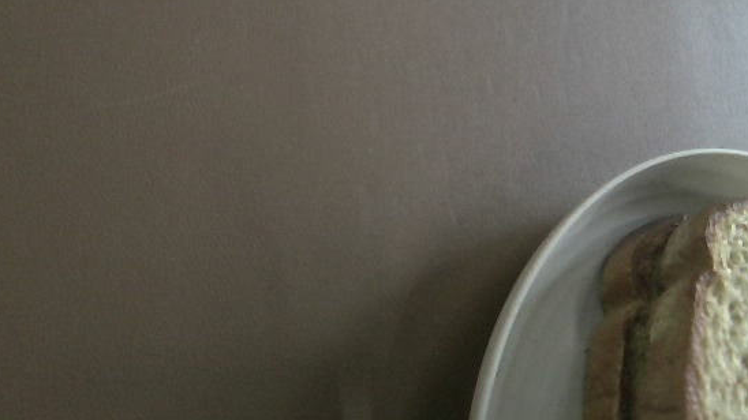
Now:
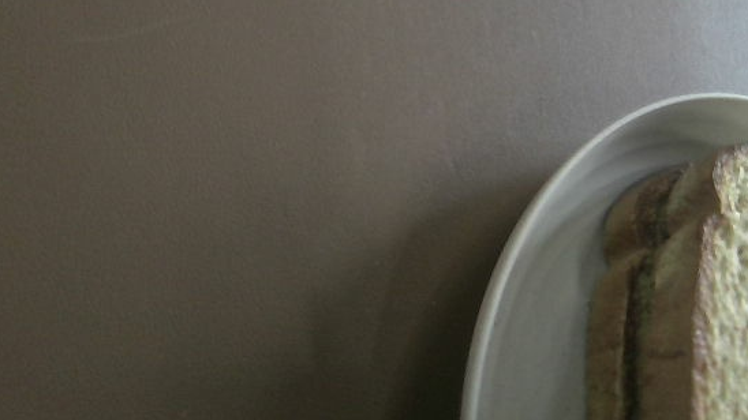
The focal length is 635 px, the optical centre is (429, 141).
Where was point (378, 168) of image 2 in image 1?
[385, 222]
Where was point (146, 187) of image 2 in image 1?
[165, 245]
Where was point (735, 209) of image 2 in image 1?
[726, 266]
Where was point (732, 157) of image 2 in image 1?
[724, 214]
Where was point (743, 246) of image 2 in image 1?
[734, 302]
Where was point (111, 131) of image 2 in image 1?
[133, 192]
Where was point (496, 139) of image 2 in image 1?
[497, 192]
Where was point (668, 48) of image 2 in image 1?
[663, 99]
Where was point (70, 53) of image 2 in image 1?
[95, 118]
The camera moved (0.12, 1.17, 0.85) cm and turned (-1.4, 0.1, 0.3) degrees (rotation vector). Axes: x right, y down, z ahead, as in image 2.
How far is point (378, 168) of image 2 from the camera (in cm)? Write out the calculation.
Same point in image 1: (385, 222)
Lens distortion: small
Without the rotation = (385, 222) rotated by (1.4, -0.1, -0.3) degrees = (384, 207)
Disparity in y = 207 - 168 = 39 px
Pixels from centre = 207 - 141 = 66 px
Depth = (focal length * move down - pixels from centre * move ahead) / disparity = (635 * 1.17 - 66 * 0.85) / 39 = (742.95 - 56.1) / 39 = 686.85 / 39 = 17.6 cm
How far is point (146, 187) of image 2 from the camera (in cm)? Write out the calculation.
Same point in image 1: (165, 245)
Lens distortion: small
Without the rotation = (165, 245) rotated by (1.4, -0.1, -0.3) degrees = (165, 231)
Disparity in y = 231 - 187 = 44 px
Pixels from centre = 231 - 141 = 90 px
Depth = (focal length * move down - pixels from centre * move ahead) / disparity = (635 * 1.17 - 90 * 0.85) / 44 = (742.95 - 76.5) / 44 = 666.45 / 44 = 15.1 cm
